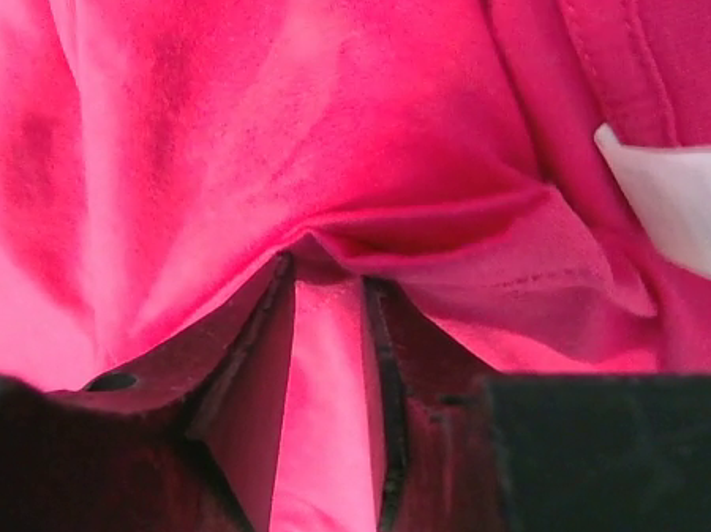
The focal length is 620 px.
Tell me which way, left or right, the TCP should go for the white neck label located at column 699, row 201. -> For the white neck label located at column 699, row 201, it's right.
